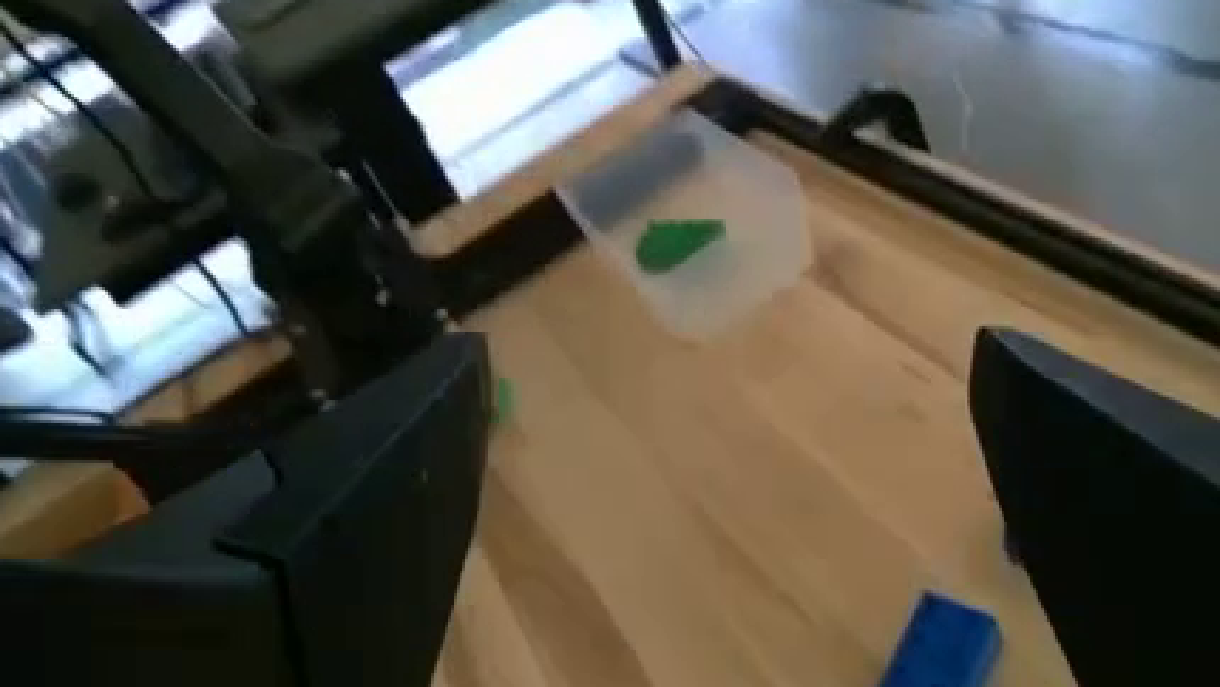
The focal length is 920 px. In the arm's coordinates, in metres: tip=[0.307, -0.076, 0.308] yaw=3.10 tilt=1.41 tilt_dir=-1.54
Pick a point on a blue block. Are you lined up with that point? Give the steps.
Blue block: pixel (940, 665)
Spot straight below the gripper: below the image
Gap right in the image ≈ -0.004 m
Gap up in the image ≈ 0.143 m
Image right, in the arm's axes = (cos(yaw), sin(yaw)) = (cos(3.10), sin(3.10)) = (-0.999, 0.042)
Image up, in the arm's axes = (-sin(yaw), cos(yaw)) = (-0.042, -0.999)
Move = gap right × image right + gap up × image up = -0.004 × (-0.999, 0.042) + 0.143 × (-0.042, -0.999) = (-0.002, -0.143) m
Target = tip + move = (0.307, -0.076) + (-0.002, -0.143) = (0.305, -0.219) m
Length of the move = √((-0.002)² + (-0.143)²) = 0.143 m
Lined up (within 0.02 m)? 0.143 ≥ 0.02, so no
